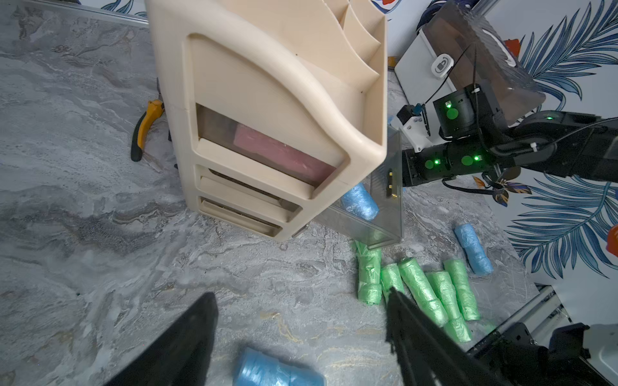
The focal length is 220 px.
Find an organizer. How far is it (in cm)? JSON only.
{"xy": [271, 71], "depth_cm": 11.3}
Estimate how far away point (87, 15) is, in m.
0.400
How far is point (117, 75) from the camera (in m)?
0.369
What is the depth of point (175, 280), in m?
0.281
